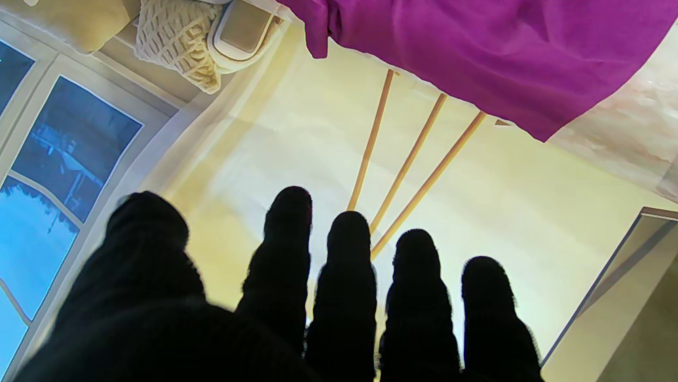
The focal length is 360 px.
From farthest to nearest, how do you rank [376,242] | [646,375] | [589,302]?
[376,242] > [589,302] > [646,375]

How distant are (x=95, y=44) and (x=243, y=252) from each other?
0.532 metres

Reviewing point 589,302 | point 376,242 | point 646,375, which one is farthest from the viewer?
point 376,242

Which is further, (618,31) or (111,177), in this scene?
(111,177)

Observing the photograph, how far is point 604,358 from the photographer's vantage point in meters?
0.467

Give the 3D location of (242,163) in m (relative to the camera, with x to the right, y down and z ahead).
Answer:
(-0.180, -0.051, 0.659)

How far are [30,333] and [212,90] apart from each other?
595 millimetres

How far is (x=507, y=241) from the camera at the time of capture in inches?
20.47

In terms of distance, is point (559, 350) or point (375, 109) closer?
point (559, 350)

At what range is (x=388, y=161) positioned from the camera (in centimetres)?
59.9

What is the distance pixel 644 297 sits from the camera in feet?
1.479

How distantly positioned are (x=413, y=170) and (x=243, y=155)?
0.311 meters

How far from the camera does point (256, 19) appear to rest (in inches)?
27.03

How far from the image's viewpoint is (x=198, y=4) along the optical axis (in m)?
0.715

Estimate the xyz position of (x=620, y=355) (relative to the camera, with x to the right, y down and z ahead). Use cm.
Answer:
(13.0, 7.6, 16.6)

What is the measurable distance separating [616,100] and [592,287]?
12.06 inches

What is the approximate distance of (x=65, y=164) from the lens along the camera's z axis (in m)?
0.688

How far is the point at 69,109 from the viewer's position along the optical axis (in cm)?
69.8

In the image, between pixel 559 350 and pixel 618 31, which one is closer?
pixel 618 31

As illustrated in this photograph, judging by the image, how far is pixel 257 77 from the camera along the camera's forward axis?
691mm

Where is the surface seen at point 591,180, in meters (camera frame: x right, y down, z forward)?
(0.331, -0.014, 0.479)

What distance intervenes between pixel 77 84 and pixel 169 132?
241 millimetres

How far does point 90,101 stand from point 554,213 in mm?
837
